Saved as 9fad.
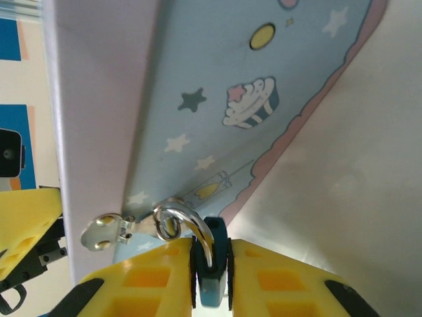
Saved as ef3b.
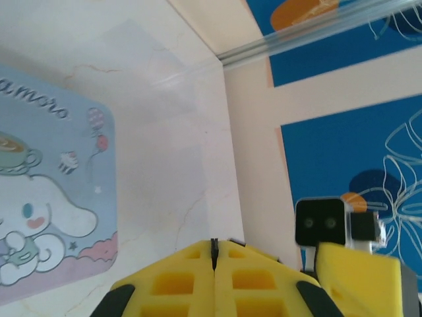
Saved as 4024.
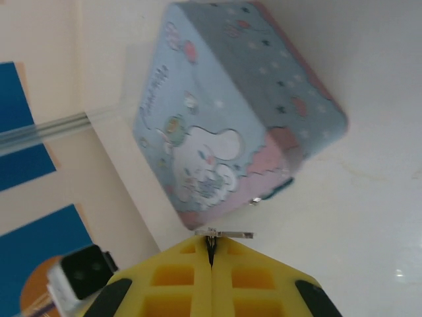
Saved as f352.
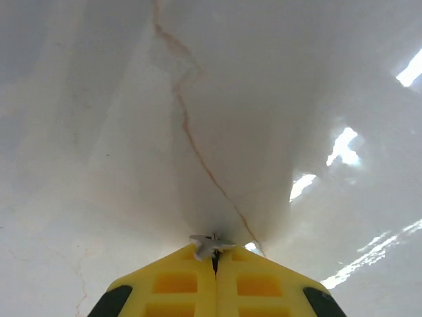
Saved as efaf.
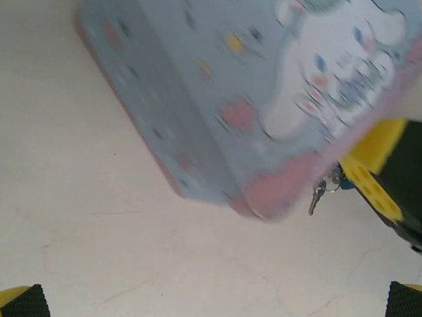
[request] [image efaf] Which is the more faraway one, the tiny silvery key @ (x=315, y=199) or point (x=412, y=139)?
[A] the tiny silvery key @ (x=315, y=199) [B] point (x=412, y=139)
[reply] A
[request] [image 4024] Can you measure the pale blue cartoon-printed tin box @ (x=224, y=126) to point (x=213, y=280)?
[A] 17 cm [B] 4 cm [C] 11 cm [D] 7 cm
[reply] C
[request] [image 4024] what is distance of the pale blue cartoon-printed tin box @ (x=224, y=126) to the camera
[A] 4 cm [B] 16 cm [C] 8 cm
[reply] B
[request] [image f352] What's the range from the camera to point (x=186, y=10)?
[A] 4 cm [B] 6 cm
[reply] B
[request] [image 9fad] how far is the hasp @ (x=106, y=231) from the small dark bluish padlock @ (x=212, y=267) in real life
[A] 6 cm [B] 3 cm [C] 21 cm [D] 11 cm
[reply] B
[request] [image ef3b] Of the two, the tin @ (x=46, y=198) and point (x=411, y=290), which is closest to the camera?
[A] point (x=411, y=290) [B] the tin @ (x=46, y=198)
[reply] A
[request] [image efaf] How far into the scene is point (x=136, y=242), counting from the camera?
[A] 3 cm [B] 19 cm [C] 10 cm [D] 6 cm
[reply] B
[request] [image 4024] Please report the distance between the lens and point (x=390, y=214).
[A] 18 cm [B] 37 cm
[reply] A
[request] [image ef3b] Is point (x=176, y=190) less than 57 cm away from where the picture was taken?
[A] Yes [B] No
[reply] A
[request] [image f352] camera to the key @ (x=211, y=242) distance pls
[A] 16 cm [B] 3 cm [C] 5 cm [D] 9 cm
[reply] D
